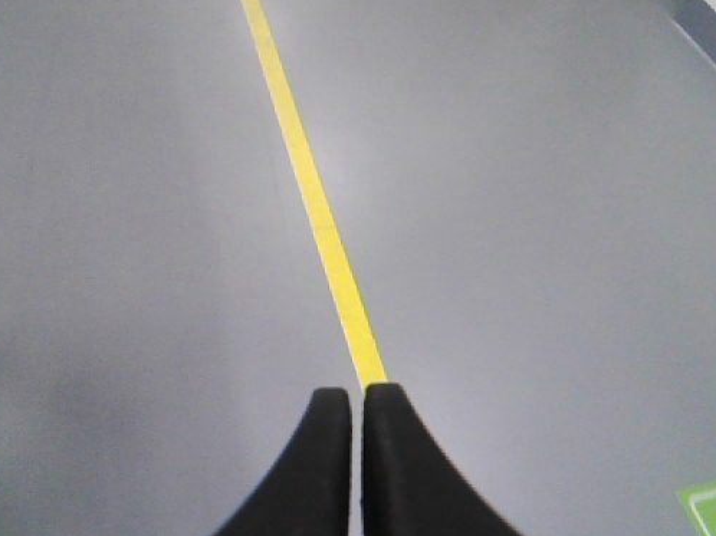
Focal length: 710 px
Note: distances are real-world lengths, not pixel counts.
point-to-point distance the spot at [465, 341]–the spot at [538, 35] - 124 cm.
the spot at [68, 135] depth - 157 cm.
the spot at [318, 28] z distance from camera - 202 cm.
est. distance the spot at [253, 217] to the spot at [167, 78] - 50 cm.
